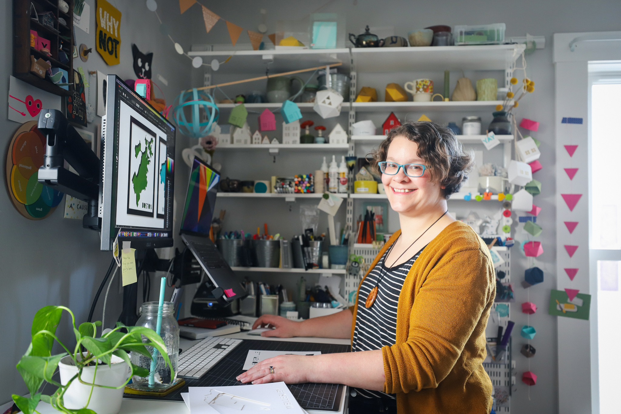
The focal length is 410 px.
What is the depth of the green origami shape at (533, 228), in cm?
224.8
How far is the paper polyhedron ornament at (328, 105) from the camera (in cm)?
218.0
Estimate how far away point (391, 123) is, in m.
2.320
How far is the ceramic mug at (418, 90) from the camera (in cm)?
225.4
